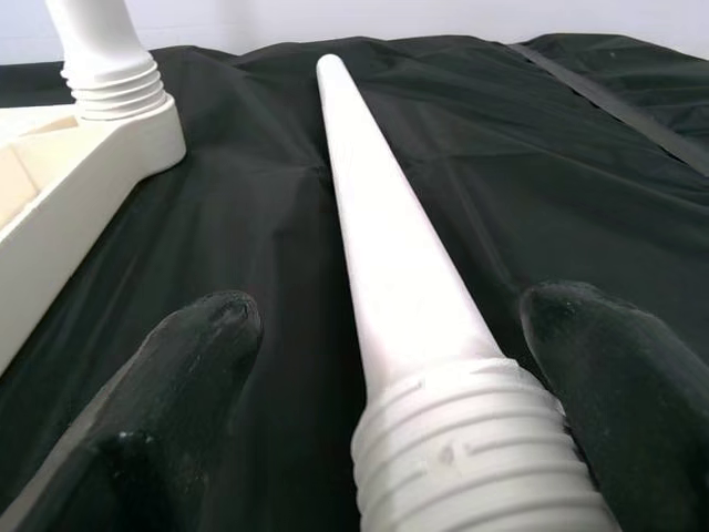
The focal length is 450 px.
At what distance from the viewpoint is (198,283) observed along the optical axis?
171 mm

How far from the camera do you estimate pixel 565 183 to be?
0.668ft

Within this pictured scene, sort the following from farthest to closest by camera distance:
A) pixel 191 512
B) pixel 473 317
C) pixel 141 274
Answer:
pixel 141 274, pixel 473 317, pixel 191 512

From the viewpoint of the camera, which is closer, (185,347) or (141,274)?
(185,347)

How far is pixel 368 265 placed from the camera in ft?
0.452

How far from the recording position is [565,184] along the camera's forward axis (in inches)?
7.98

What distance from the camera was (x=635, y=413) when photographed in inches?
2.63

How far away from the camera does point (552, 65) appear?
0.357 metres

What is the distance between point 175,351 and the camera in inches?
2.71

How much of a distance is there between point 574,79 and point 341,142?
8.85 inches

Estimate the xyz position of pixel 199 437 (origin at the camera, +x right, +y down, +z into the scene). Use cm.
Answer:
(-2.5, 2.8, 6.9)

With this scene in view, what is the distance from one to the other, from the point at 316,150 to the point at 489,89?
0.151m

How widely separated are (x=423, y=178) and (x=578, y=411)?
0.155 meters

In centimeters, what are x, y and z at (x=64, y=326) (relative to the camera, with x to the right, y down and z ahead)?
(-10.9, 2.4, 16.0)

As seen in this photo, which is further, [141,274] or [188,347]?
[141,274]

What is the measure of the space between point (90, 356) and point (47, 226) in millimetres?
61

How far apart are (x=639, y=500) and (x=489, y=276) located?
0.328ft

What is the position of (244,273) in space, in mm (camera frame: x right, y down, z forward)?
(-45, 5, 172)

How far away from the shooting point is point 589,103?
0.289 m

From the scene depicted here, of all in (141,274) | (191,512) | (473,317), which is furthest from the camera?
(141,274)

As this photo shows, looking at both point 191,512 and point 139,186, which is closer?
point 191,512

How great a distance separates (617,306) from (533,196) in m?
0.129

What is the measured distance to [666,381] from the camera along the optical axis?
6.2 centimetres
